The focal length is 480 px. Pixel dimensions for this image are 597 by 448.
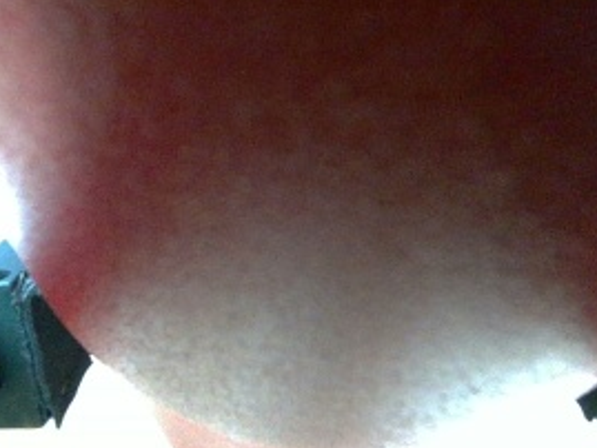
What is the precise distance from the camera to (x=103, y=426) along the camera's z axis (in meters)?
0.167

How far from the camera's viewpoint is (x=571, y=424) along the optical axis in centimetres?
18.1

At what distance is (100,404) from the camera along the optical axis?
0.564 feet

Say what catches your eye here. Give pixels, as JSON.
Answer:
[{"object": "red cup", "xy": [356, 233]}]

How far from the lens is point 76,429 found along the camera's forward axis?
165 mm

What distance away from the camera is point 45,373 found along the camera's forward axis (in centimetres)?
7.2
